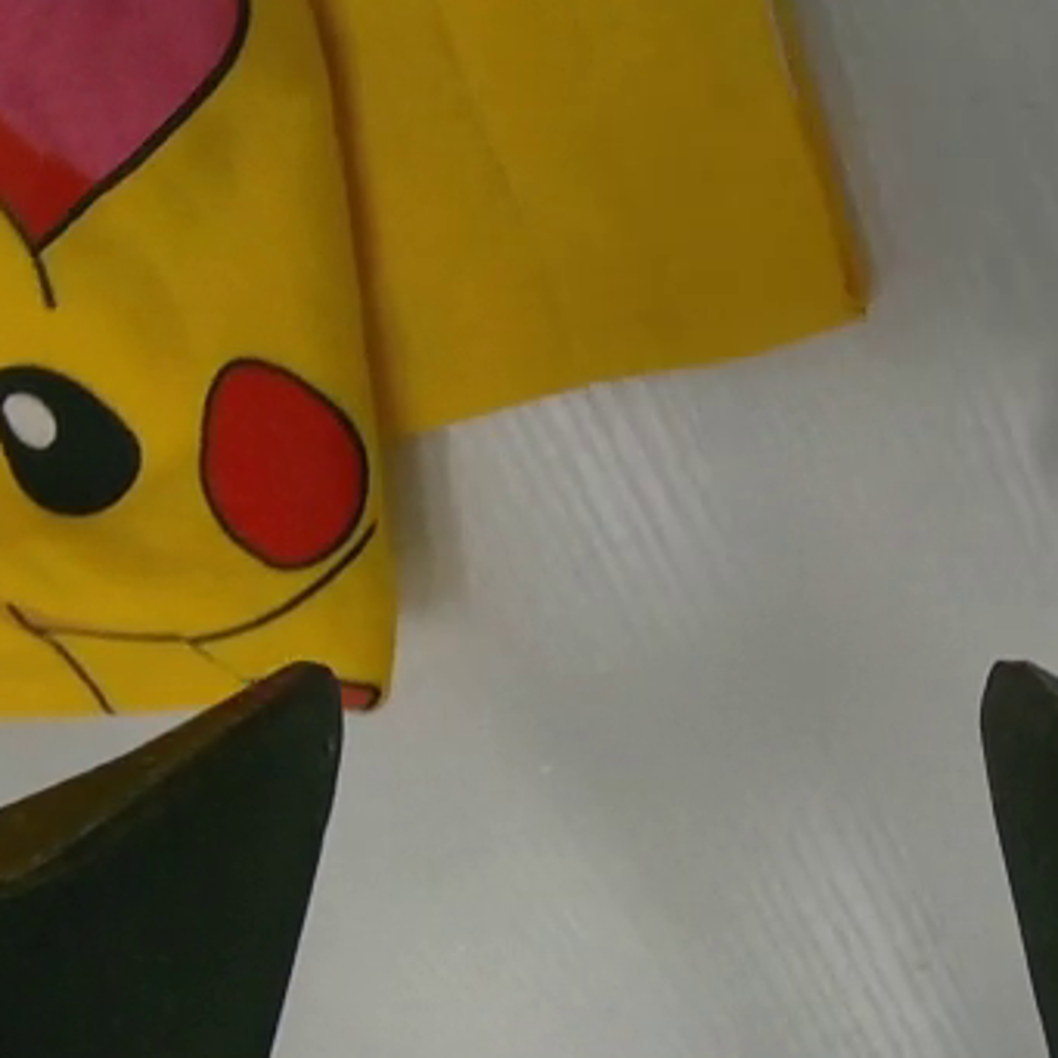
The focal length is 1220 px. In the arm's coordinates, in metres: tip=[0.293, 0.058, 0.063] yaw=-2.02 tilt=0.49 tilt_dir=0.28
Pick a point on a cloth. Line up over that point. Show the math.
Cloth: at (162, 228)
Where the gripper would land: (769, 499)
Error right in the image ~ -0.090 m
Error up in the image ~ 0.039 m
Image right, in the arm's axes = (cos(yaw), sin(yaw)) = (cos(-2.02), sin(-2.02)) = (-0.434, -0.901)
Image up, in the arm's axes = (-sin(yaw), cos(yaw)) = (0.901, -0.434)
Move = error right * image right + error up * image up = -0.090 * (-0.434, -0.901) + 0.039 * (0.901, -0.434) = (0.074, 0.064) m
Target = tip + move = (0.293, 0.058) + (0.074, 0.064) = (0.367, 0.122) m
Distance to move = sqrt(0.074**2 + 0.064**2) = 0.098 m
Already lined up (within 0.02 m)? 0.098 >= 0.02, so no
